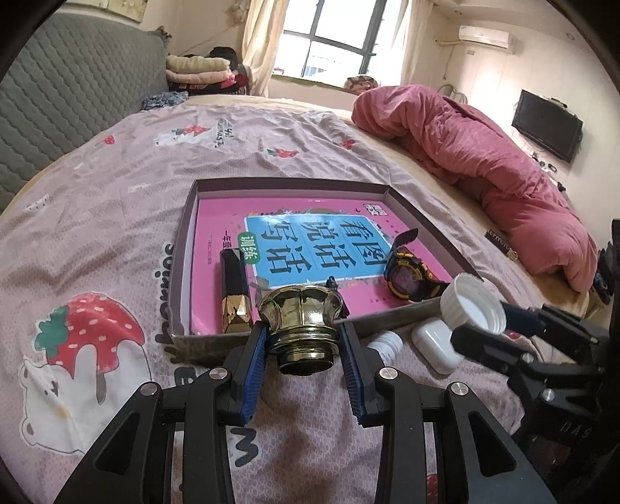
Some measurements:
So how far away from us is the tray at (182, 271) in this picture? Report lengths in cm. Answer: 17.9 centimeters, roughly.
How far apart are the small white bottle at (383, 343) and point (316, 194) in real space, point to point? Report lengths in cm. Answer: approx 24.2 centimeters
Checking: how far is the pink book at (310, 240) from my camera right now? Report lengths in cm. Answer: 26.3 centimeters.
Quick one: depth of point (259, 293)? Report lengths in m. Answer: It's about 0.198 meters away.
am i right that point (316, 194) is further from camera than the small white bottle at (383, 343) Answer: Yes
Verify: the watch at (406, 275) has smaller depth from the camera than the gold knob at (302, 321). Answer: No
